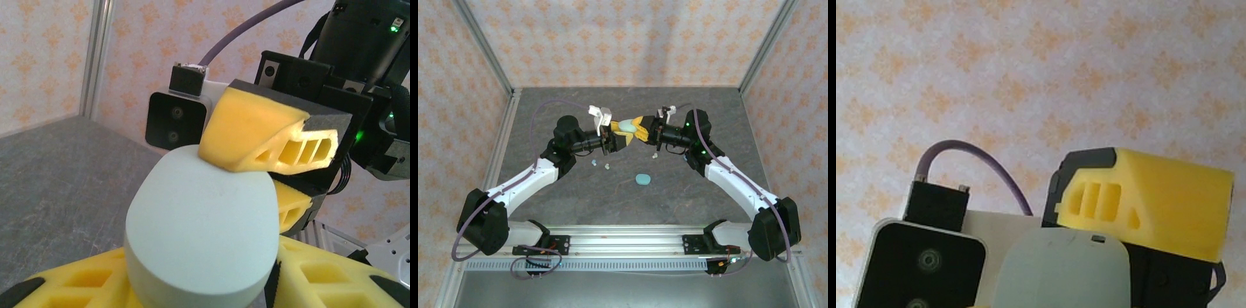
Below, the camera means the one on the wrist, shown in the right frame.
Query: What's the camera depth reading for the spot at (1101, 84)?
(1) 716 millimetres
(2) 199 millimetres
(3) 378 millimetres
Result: 1
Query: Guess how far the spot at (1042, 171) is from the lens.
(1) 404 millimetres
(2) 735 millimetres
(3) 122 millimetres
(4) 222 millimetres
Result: 2
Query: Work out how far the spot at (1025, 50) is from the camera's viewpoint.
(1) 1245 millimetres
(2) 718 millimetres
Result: 2
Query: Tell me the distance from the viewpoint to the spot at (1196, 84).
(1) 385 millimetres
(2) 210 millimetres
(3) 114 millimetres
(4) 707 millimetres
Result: 4
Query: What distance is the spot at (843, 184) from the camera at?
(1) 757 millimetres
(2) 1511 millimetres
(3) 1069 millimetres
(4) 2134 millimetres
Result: 1
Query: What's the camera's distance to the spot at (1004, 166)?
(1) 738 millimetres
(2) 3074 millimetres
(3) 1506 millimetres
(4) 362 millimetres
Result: 1
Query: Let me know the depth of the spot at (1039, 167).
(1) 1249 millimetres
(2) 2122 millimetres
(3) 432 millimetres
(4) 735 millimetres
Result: 4
